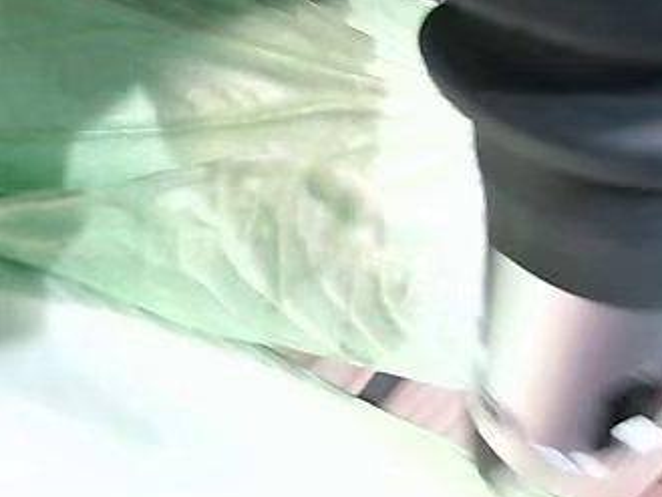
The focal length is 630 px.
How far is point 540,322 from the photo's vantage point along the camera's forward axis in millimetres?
85

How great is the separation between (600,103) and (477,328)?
0.056 m

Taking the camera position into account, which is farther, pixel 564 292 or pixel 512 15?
pixel 564 292

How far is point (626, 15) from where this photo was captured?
0.168 ft

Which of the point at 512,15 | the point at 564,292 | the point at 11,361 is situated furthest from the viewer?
the point at 11,361

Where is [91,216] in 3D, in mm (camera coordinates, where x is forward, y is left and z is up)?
(112, 44, 6)

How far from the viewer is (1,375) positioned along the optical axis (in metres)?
0.126

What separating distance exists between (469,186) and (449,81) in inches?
1.68

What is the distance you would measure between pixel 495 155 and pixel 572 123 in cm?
1.4

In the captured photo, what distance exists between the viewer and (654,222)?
68 millimetres

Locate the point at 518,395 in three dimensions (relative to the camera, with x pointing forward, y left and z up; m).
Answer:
(0.096, -0.026, -0.021)

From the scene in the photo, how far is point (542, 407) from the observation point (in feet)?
0.309

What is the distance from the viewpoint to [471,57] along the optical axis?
0.064 m

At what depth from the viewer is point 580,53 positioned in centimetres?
5.7

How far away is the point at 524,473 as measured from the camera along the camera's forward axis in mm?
109

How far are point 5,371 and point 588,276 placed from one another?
0.111 meters

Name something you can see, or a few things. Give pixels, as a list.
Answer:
- pale green napa cabbage (17,77)
